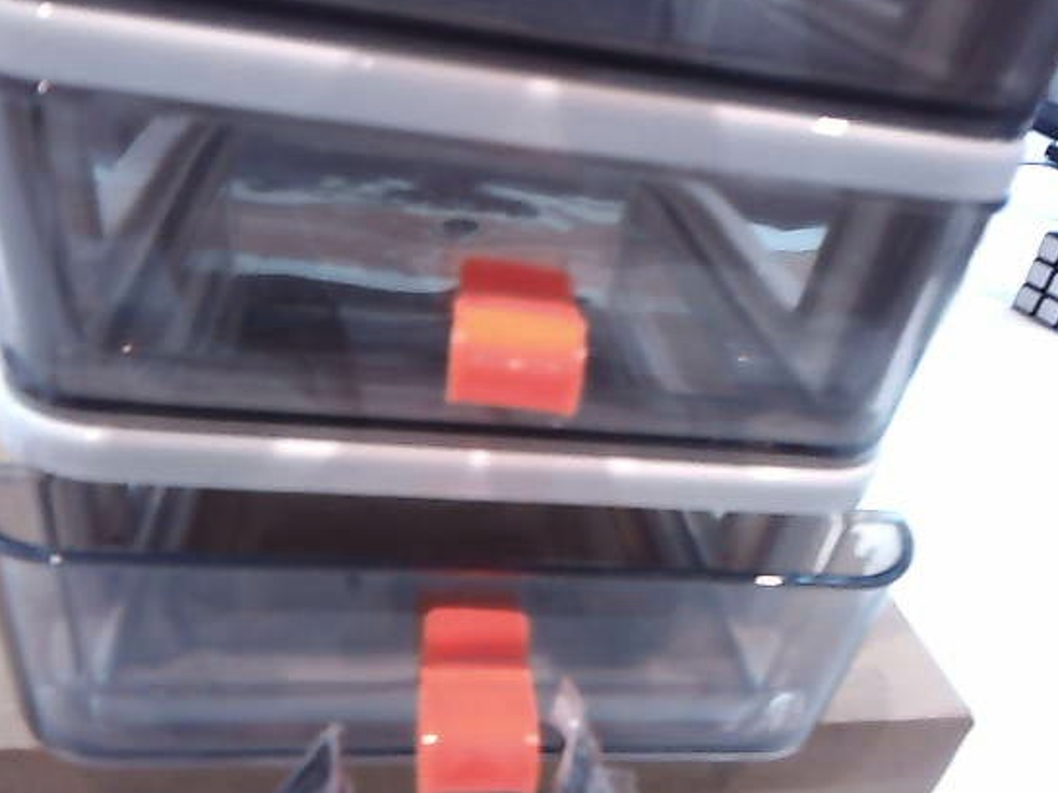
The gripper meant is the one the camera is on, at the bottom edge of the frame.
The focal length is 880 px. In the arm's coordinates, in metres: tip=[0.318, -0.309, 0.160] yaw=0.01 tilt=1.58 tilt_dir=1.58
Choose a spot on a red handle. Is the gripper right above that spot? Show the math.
Red handle: pixel (477, 729)
Going straight down, the gripper lands: below the image
Offset right in the image ~ 0.003 m
Offset up in the image ~ 0.021 m
Image right, in the arm's axes = (cos(yaw), sin(yaw)) = (cos(0.01), sin(0.01)) = (1.000, 0.010)
Image up, in the arm's axes = (-sin(yaw), cos(yaw)) = (-0.010, 1.000)
Move = offset right * image right + offset up * image up = 0.003 * (1.000, 0.010) + 0.021 * (-0.010, 1.000) = (0.003, 0.021) m
New position = tip + move = (0.318, -0.309) + (0.003, 0.021) = (0.321, -0.288) m
Length of the move = sqrt(0.003**2 + 0.021**2) = 0.021 m
Lined up (within 0.02 m)? 0.021 >= 0.02, so no
